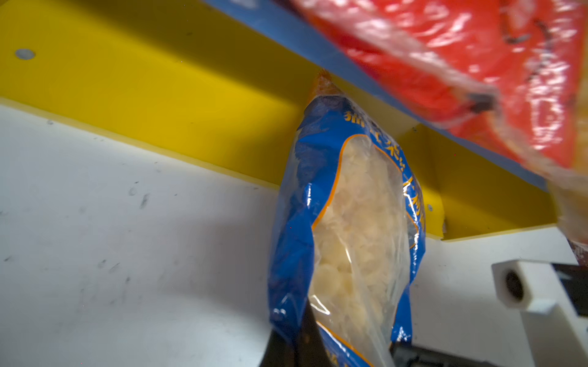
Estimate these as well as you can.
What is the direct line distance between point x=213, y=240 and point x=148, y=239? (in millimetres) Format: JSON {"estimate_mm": 45}
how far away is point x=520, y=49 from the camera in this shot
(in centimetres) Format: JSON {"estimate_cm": 6.1}
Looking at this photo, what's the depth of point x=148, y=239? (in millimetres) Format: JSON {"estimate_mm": 152}
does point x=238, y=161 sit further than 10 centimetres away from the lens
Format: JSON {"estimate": true}
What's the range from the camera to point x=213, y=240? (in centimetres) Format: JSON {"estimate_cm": 17.0}
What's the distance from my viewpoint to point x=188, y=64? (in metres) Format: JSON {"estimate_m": 0.207}
